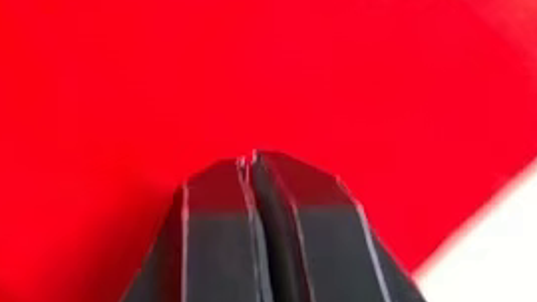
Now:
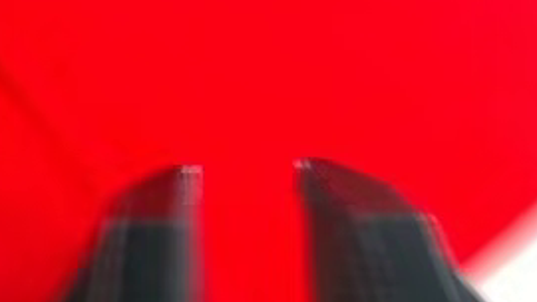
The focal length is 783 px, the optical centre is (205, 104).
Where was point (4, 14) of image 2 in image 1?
out of view
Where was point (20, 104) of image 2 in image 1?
out of view
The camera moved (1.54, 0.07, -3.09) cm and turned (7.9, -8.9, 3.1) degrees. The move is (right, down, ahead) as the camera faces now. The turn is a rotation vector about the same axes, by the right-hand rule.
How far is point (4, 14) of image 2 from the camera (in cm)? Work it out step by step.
Match in image 1: out of view, so can't triangulate
Depth by eye ≈ 15.0 cm
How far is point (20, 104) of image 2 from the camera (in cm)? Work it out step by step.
Match in image 1: out of view, so can't triangulate
Depth by eye ≈ 13.9 cm
